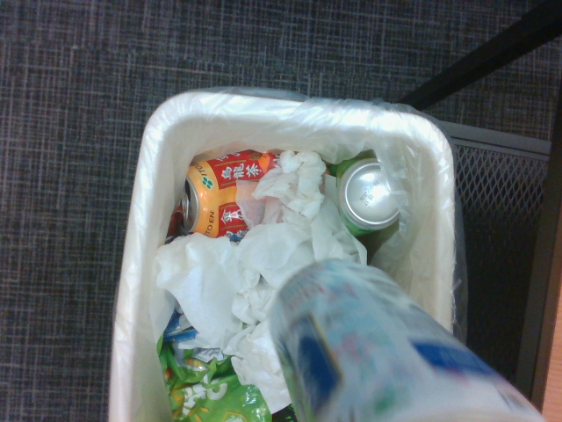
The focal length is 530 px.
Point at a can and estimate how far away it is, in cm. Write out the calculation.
Pixel: (370, 210)
Edge pixels: (352, 164), (376, 230)
Span in pixels = √((376 - 352)² + (230 - 164)²) = 70 px
True span ≈ 5.7 cm
Distance = focal length · true span / span in pixels = 530 · 5.7 / 70 = 43.2 cm
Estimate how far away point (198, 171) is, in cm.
45.7
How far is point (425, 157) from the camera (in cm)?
38.4
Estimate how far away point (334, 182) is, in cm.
45.7
